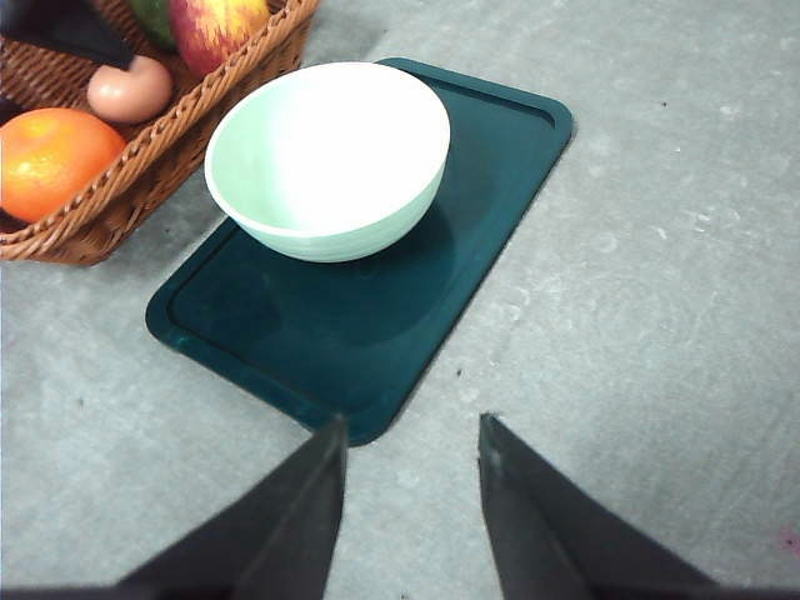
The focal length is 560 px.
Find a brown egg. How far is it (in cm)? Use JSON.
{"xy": [123, 96], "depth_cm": 38.3}
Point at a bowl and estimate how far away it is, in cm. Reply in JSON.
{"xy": [326, 161], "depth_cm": 36.0}
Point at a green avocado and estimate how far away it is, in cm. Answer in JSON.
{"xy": [154, 24], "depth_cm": 42.6}
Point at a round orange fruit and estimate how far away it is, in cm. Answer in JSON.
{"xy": [54, 149], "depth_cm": 31.5}
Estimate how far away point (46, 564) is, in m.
0.26
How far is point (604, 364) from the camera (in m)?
0.29
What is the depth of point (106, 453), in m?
0.29
